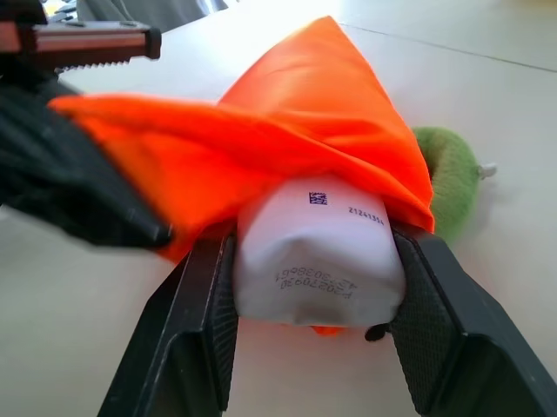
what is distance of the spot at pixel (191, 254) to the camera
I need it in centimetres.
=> 7.6
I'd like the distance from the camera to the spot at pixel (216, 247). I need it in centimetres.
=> 7.7
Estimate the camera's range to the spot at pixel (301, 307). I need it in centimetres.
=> 7.9
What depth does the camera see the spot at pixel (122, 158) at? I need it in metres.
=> 0.084
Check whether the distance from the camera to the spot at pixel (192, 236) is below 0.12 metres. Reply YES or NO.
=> YES
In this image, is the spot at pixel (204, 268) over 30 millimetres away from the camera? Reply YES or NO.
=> YES
